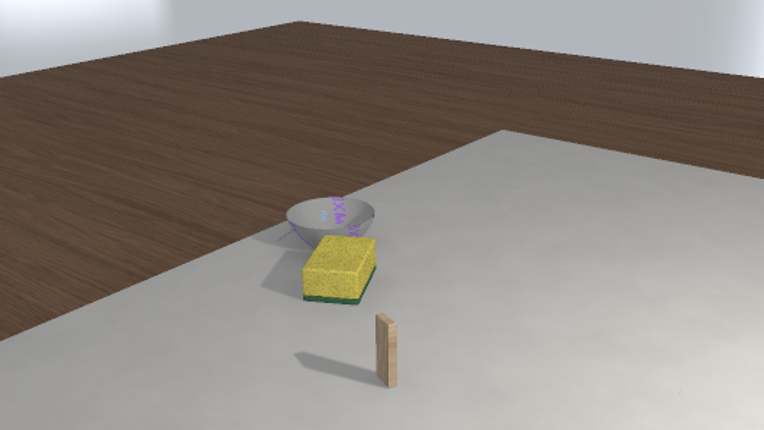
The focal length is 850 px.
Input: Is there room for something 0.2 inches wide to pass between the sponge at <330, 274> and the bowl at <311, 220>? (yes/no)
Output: Yes.
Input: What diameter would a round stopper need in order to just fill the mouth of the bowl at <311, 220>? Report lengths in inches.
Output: 4.1
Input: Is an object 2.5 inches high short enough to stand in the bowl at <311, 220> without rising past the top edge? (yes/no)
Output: No.
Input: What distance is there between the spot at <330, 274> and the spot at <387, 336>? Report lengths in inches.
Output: 6.8
